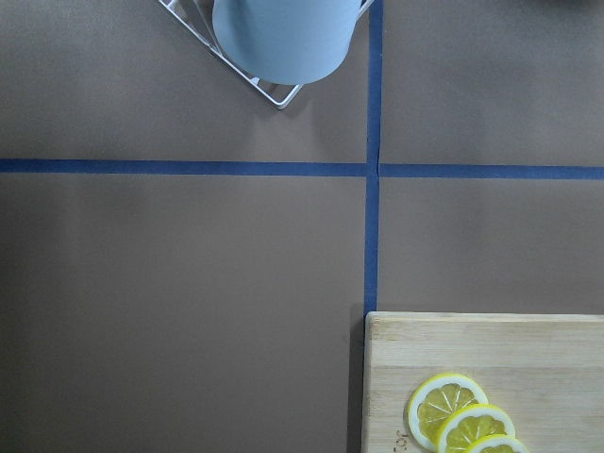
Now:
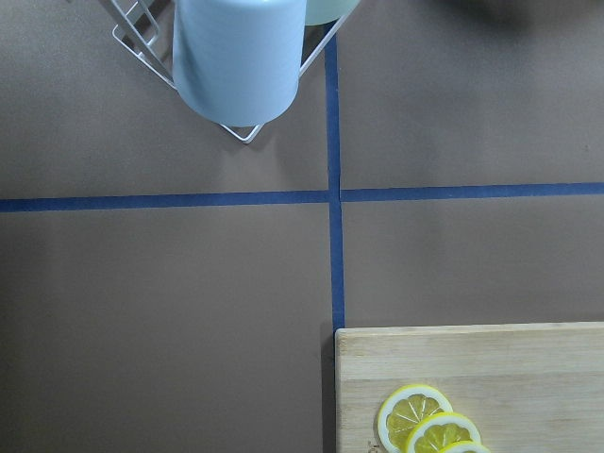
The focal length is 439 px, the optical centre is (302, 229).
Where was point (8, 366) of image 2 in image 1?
[18, 337]
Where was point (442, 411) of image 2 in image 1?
[476, 402]
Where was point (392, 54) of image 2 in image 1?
[442, 17]
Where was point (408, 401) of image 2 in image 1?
[441, 391]
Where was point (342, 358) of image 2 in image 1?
[373, 342]
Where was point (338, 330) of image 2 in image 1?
[369, 313]
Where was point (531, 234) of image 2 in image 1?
[580, 220]
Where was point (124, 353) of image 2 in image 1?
[141, 328]
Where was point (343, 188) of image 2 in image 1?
[382, 162]
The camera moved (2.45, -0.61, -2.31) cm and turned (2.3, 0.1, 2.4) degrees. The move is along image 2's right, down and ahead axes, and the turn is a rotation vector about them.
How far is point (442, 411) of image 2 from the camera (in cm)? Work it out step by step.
Same point in image 1: (476, 402)
Lens distortion: small
With the camera's turn undone = (476, 402) rotated by (-2.3, -0.1, -2.4) degrees = (486, 415)
Shift in x = 486 - 442 = 44 px
Pixels from centre = 486 - 302 = 184 px
Depth = (focal length · move right - pixels from centre · move ahead) / shift = (439 · 2.45 - 184 · (-2.31)) / 44 = (1075.55 - (-425.04)) / 44 = 1500.59 / 44 = 34.1 cm
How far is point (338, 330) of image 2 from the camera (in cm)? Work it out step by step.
Same point in image 1: (369, 313)
Lens distortion: small
With the camera's turn undone = (369, 313) rotated by (-2.3, -0.1, -2.4) degrees = (373, 328)
Shift in x = 373 - 338 = 35 px
Pixels from centre = 373 - 302 = 71 px
Depth = (focal length · move right - pixels from centre · move ahead) / shift = (439 · 2.45 - 71 · (-2.31)) / 35 = (1075.55 - (-164.01)) / 35 = 1239.56 / 35 = 35.4 cm
